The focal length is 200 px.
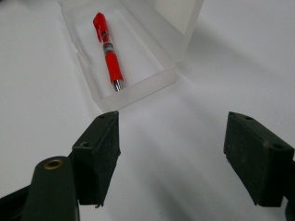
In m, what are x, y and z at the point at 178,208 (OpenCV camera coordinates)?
(0.019, 0.060, 0.121)

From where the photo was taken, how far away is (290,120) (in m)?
0.14

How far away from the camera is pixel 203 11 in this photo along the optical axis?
227 mm

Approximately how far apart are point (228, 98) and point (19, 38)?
284mm

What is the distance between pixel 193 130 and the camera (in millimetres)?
148

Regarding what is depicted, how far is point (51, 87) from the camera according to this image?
0.21 metres

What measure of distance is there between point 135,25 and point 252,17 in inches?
5.10

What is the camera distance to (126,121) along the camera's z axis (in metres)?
0.16

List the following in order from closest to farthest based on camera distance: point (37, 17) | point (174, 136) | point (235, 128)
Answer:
point (235, 128) < point (174, 136) < point (37, 17)

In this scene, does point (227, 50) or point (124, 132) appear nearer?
point (124, 132)

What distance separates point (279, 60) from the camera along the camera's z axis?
0.17 metres

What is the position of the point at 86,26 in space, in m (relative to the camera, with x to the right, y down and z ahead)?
(-0.079, -0.109, 0.261)

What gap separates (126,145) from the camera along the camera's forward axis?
0.15 m

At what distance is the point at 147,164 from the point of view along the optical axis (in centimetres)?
14.1

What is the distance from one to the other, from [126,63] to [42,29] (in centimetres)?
16.0

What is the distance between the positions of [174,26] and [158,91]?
55mm
